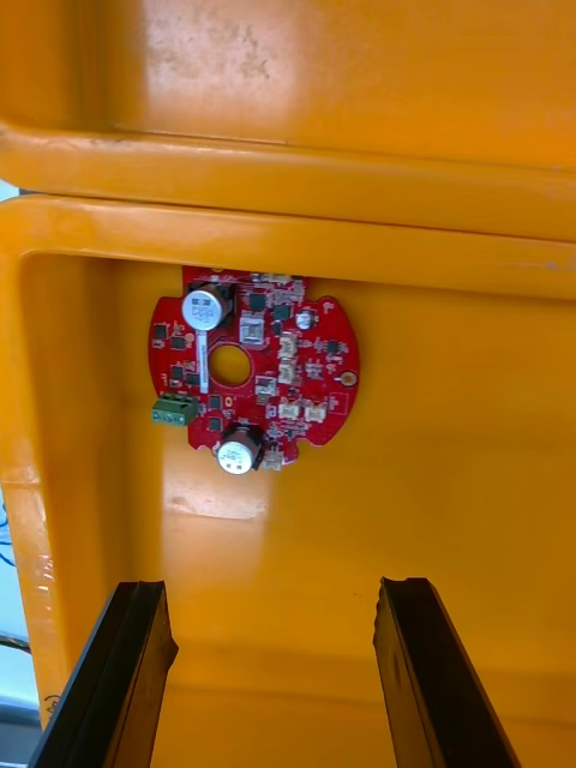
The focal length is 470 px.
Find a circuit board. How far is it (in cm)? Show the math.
Location: (303, 369)
Edges: (149, 358), (357, 381)
Apparent size = √((357 - 149)² + (381 - 358)²) = 209 px
Physical size ≈ 9.1 cm
Depth = focal length · physical size / apparent size = 470 · 9.1 / 209 = 20.5 cm
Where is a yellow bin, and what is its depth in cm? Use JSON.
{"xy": [461, 436], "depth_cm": 21.5}
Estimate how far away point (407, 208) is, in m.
0.121
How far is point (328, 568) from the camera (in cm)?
24.8
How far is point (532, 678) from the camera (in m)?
0.273
